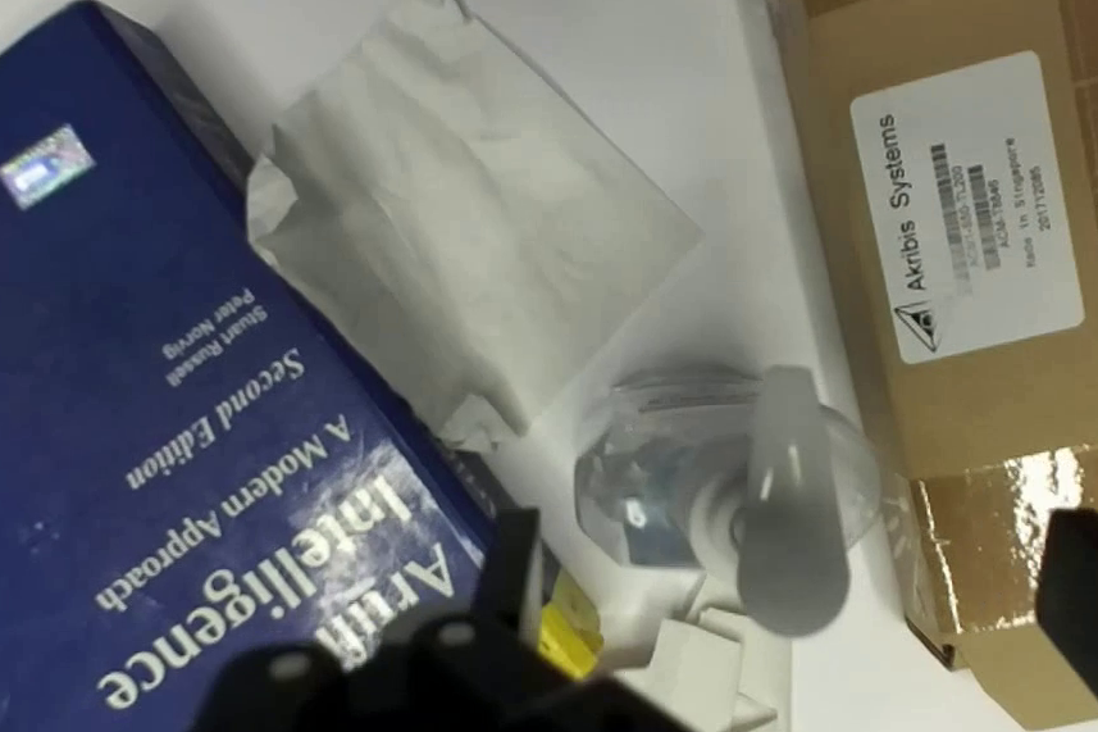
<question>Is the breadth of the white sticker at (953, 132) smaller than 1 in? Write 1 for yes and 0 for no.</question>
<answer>0</answer>
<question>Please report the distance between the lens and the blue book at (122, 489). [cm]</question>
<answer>27.6 cm.</answer>
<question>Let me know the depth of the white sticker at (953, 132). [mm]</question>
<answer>261 mm.</answer>
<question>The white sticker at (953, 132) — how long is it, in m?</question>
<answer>0.077 m.</answer>
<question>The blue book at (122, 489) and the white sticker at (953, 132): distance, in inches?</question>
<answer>10.2 in.</answer>
